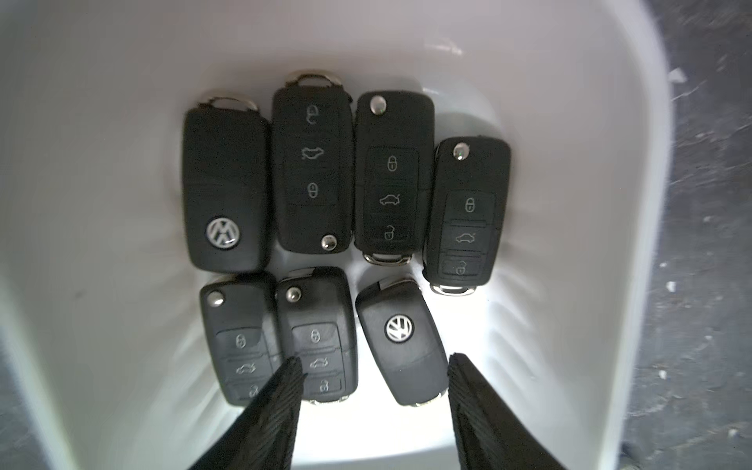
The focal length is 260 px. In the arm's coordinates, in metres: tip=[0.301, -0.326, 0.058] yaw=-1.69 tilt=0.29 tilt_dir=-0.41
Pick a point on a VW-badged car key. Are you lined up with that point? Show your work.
VW-badged car key: pixel (400, 346)
Going straight down, the gripper lands at: (371, 332)
Gap right in the image: about 0.014 m
Gap up in the image: about -0.007 m
Image right, in the arm's axes = (cos(yaw), sin(yaw)) = (cos(-1.69), sin(-1.69)) = (-0.119, -0.993)
Image up, in the arm's axes = (-sin(yaw), cos(yaw)) = (0.993, -0.119)
Move = gap right * image right + gap up * image up = 0.014 * (-0.119, -0.993) + (-0.007) * (0.993, -0.119) = (-0.009, -0.013) m
Target = tip + move = (0.301, -0.326) + (-0.009, -0.013) = (0.292, -0.339) m
Length of the move = sqrt((-0.009)^2 + (-0.013)^2) = 0.016 m
Lined up (within 0.02 m)? 0.016 < 0.02, so yes
